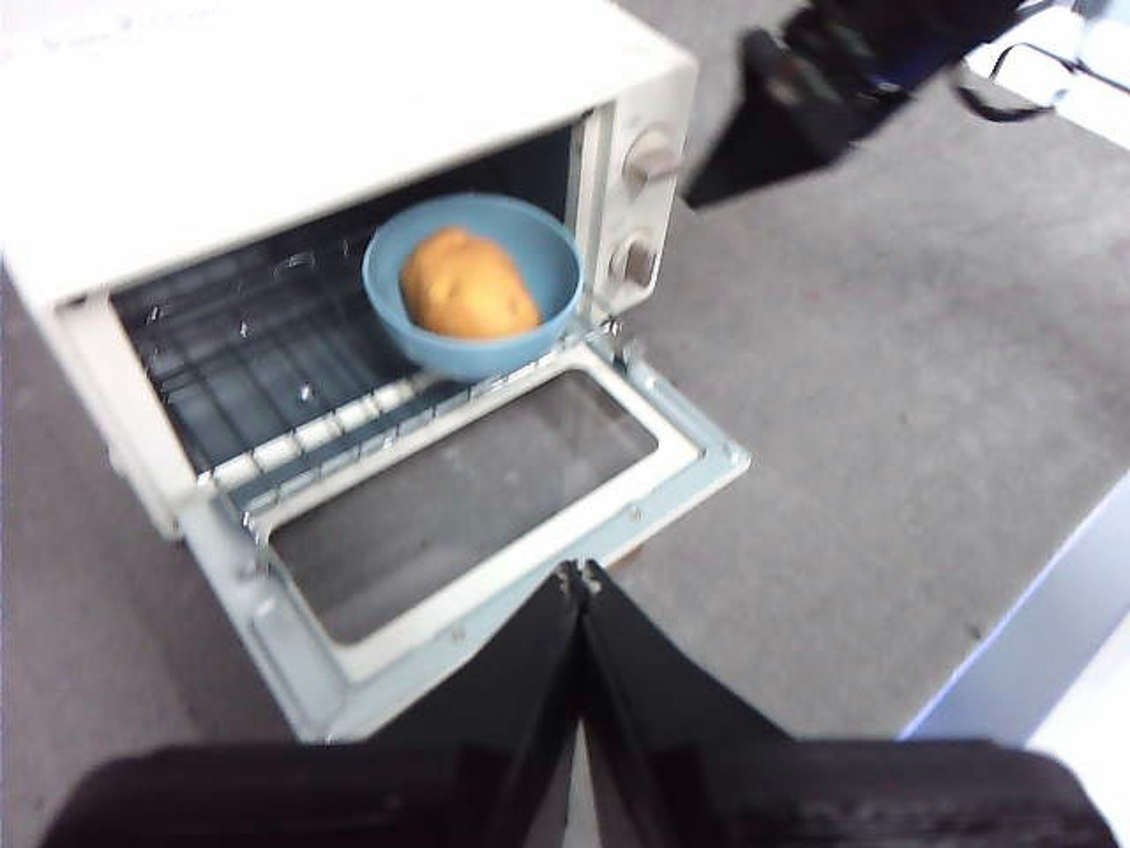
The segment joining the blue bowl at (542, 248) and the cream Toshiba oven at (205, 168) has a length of 18 centimetres.
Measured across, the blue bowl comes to 12 centimetres.
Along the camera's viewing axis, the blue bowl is 47 centimetres out.
